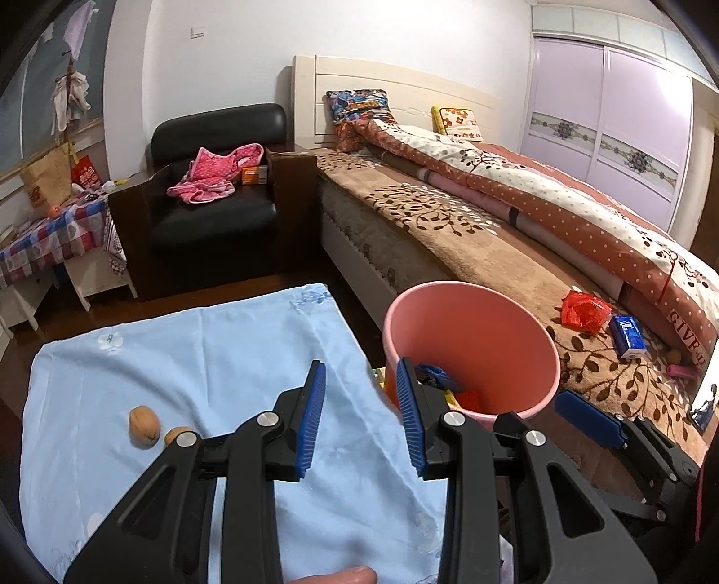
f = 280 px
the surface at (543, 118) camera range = 75.7 in
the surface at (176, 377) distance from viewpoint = 9.9 in
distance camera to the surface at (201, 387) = 10.0 in
